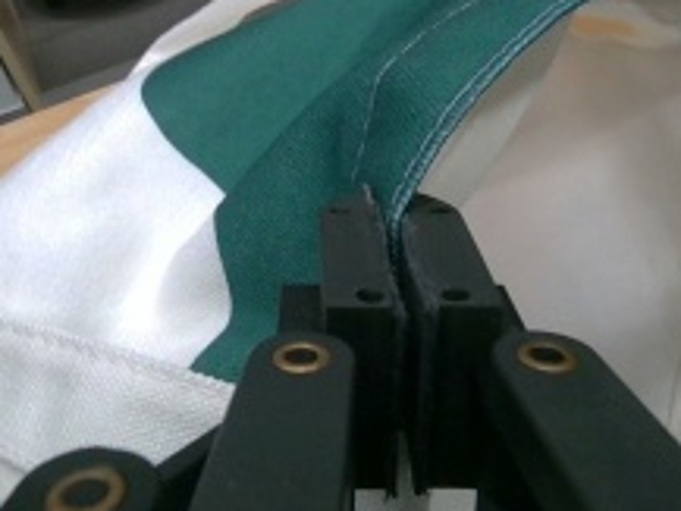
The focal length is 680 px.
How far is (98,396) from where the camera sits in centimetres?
9.0

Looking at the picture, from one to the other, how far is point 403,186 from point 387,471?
1.55 inches

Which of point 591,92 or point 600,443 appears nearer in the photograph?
point 600,443

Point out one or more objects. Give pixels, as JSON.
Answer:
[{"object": "bag", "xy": [120, 224]}]

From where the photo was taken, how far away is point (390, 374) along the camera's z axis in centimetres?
8.0

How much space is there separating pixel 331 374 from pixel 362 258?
21 millimetres

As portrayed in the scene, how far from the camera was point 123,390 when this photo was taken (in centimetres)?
8.9

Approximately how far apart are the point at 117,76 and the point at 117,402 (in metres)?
1.629

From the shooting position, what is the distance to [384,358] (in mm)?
79

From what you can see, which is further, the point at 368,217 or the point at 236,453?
the point at 368,217

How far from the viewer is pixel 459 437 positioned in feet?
0.260

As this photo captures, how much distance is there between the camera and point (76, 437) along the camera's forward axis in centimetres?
9.2

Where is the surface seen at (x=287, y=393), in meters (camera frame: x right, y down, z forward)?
(-0.005, 0.013, 0.066)

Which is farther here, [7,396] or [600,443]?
[7,396]

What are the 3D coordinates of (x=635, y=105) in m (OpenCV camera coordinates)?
(0.081, -0.042, 0.187)

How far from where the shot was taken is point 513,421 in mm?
65

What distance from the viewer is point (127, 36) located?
1.688m
